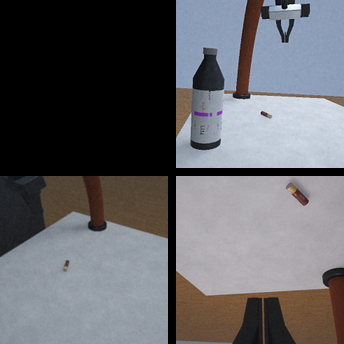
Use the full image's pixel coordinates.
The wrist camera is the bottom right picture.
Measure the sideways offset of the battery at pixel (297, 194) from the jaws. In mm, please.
Best guess: 65 mm right.
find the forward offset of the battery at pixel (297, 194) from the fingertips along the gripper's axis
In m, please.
0.249 m along the approach axis.
